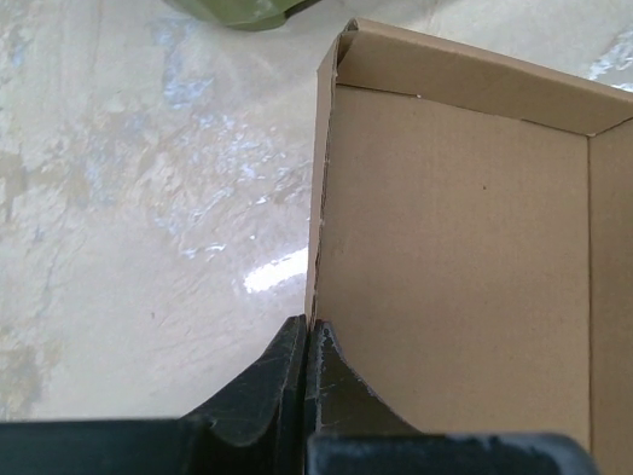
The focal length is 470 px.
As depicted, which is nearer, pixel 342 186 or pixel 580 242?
pixel 342 186

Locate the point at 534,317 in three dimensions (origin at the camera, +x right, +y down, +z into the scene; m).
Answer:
(0.089, 0.033, 0.187)

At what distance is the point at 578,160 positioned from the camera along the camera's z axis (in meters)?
0.203

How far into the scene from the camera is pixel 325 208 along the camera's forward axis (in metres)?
0.164

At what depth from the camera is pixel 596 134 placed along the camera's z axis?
0.666ft

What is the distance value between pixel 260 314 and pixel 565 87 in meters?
0.186

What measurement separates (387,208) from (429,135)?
3.4 cm

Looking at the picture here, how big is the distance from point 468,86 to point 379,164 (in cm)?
4.3

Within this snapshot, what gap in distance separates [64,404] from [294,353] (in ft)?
0.847

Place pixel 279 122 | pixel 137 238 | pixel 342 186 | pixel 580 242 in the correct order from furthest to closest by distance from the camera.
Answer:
pixel 137 238
pixel 279 122
pixel 580 242
pixel 342 186

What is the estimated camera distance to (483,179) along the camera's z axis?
0.185m

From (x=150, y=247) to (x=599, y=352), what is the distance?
0.243m

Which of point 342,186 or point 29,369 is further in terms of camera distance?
point 29,369

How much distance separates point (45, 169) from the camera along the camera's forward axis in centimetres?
30.9

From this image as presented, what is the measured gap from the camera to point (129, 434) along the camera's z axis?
33 millimetres

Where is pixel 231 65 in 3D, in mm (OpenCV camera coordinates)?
(-49, -99, 276)

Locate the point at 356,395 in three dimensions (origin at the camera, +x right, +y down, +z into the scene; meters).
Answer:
(0.007, 0.029, 0.085)

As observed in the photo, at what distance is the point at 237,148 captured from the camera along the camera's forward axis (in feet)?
0.898

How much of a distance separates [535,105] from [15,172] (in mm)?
313

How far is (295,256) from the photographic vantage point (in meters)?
0.263

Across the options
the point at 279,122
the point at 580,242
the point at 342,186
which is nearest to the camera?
the point at 342,186

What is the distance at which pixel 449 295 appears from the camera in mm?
176

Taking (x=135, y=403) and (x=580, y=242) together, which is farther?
(x=135, y=403)
